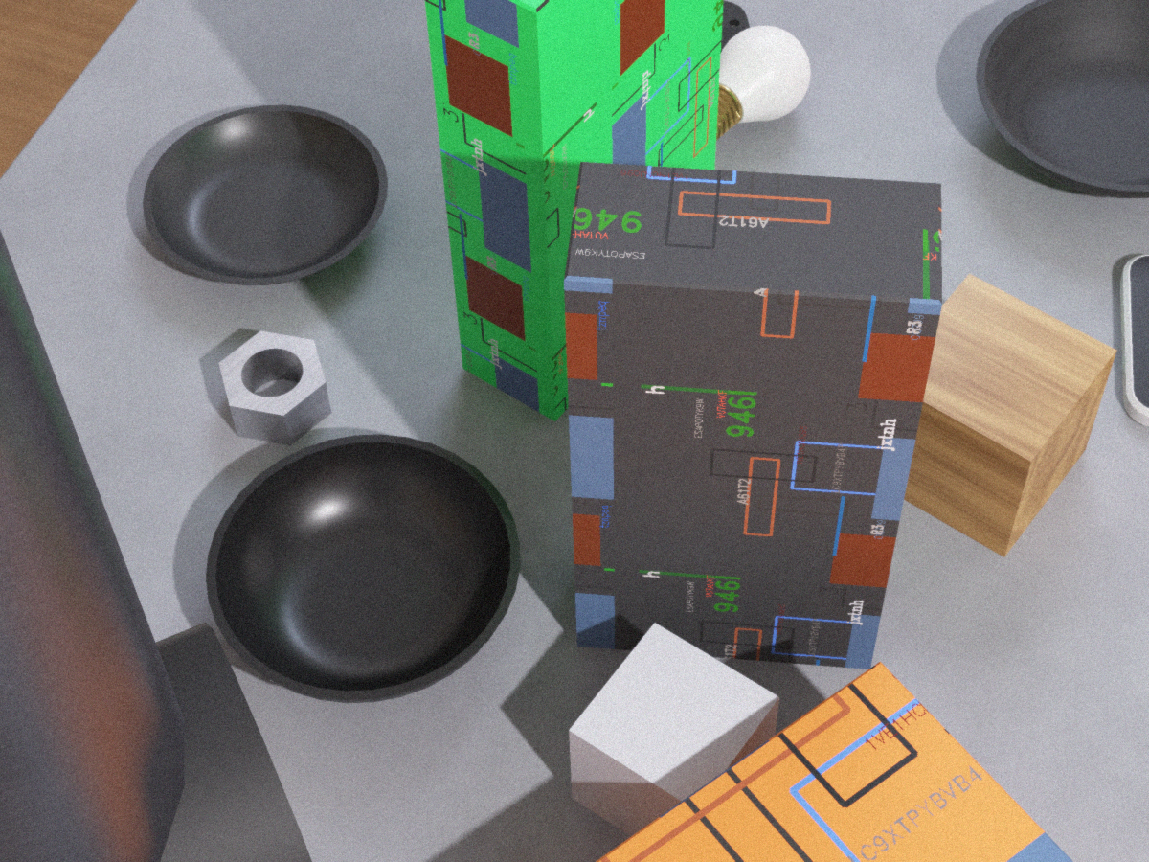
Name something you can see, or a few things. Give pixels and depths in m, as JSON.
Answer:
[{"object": "bowl", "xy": [363, 568], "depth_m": 0.634}, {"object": "block", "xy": [1002, 413], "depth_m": 0.605}]

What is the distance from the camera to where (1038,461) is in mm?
604

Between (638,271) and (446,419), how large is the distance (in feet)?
0.666

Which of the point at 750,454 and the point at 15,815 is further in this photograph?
the point at 750,454

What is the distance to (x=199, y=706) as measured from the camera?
14.70 inches

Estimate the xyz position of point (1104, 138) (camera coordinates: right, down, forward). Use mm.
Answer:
(193, -107, 738)

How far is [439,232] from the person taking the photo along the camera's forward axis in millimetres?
723

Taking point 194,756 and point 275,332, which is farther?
point 275,332

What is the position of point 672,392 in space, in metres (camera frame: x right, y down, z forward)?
(0.025, -0.010, 0.512)

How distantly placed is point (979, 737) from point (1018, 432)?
91mm

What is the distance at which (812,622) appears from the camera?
59.4 cm

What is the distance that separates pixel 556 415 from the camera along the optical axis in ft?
2.195

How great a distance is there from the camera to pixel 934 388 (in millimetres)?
611

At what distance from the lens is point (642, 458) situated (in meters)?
0.536

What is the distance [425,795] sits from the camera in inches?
23.30

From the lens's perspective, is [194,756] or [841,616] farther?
[841,616]

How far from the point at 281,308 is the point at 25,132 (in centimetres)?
114.2

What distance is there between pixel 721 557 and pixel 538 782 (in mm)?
88
